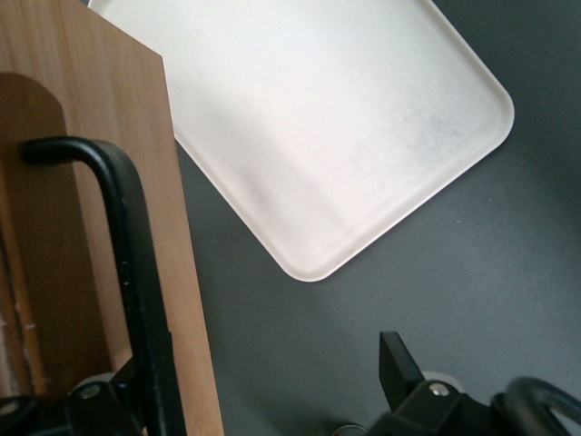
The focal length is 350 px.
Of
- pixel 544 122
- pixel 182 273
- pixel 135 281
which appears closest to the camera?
pixel 135 281

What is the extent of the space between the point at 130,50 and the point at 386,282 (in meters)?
0.304

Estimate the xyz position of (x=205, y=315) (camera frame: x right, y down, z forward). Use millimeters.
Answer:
(-104, 114, 408)

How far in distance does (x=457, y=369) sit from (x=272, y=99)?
34.3 cm

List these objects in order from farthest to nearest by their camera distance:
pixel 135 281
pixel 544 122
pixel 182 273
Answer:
pixel 544 122
pixel 182 273
pixel 135 281

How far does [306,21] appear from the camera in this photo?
1.123 ft

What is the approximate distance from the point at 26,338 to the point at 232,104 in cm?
30.6

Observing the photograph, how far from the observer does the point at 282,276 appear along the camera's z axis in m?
0.385

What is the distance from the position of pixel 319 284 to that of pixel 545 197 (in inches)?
9.30

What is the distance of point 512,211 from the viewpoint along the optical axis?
1.104ft

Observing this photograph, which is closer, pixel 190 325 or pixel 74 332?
pixel 74 332

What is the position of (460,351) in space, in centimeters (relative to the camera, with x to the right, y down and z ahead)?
(17.4, 14.0, 36.4)

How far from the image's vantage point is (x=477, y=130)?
330 mm

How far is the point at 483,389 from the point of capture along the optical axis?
0.366 m

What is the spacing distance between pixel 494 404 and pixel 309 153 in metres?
0.294

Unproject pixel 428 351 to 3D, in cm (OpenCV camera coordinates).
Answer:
(14.3, 14.2, 37.0)

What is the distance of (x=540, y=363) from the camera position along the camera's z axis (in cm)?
35.2

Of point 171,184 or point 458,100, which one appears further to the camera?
point 458,100

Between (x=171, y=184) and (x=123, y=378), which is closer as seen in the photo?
(x=123, y=378)

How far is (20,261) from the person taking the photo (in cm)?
10.2

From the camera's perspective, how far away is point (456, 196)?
34.3 cm

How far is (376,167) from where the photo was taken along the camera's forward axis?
1.153 ft

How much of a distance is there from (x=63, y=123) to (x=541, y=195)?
37.9 cm
